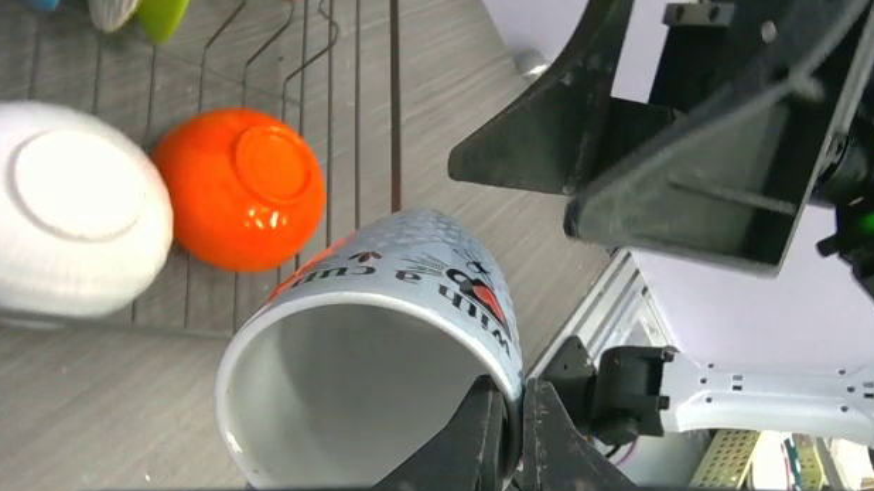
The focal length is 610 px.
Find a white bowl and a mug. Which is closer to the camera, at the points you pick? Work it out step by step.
White bowl: pixel (45, 214), depth ≈ 27.6 cm
Mug: pixel (354, 361), depth ≈ 17.5 cm
Depths: 17.5 < 27.6
Closer to the camera: mug
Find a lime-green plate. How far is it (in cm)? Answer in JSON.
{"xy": [159, 12], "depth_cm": 35.2}
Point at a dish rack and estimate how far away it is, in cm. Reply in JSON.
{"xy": [266, 54], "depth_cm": 49.0}
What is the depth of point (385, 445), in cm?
17.2
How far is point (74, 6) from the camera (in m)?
0.39
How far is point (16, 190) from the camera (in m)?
0.27
